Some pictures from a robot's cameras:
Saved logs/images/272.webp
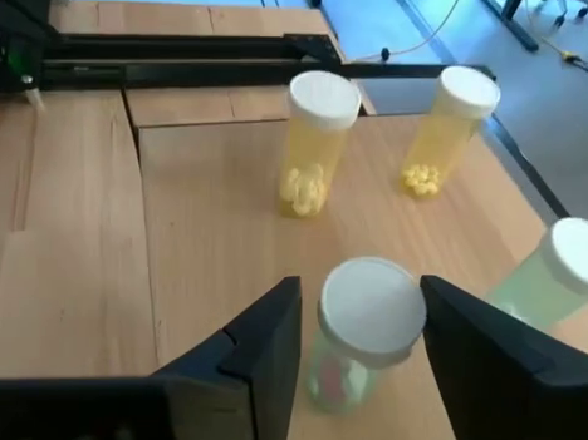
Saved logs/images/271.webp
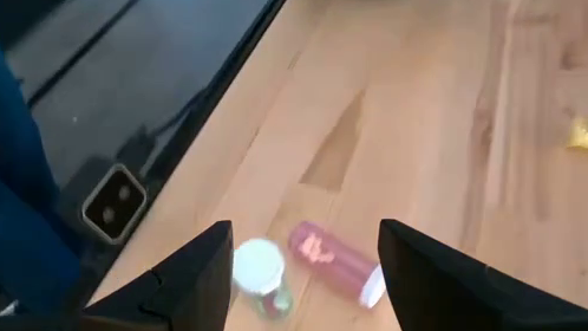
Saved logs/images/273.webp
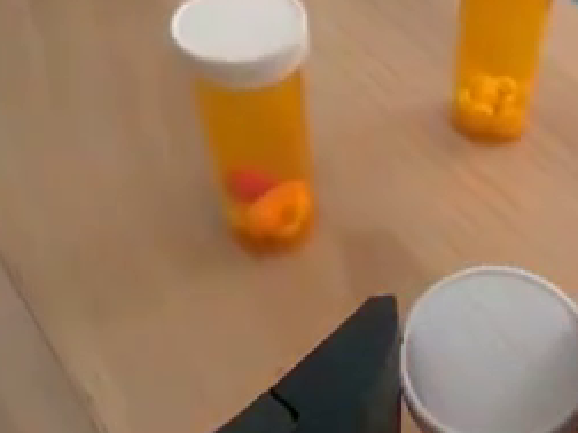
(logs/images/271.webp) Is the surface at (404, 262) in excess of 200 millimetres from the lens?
No
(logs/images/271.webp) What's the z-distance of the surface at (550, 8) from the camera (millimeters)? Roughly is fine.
374 millimetres
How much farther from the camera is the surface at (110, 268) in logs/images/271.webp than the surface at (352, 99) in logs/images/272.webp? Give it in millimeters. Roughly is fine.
115 millimetres
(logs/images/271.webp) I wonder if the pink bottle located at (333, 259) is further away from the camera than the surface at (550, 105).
No
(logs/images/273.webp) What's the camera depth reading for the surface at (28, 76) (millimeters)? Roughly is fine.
241 millimetres
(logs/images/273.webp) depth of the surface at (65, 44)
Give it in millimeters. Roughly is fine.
250 millimetres
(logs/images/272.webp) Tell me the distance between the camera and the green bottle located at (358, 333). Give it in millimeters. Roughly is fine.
91 millimetres
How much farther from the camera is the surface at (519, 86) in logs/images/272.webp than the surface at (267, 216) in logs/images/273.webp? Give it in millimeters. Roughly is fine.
2012 millimetres
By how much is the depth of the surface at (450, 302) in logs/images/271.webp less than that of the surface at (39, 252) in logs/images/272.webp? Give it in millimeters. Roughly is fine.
250 millimetres
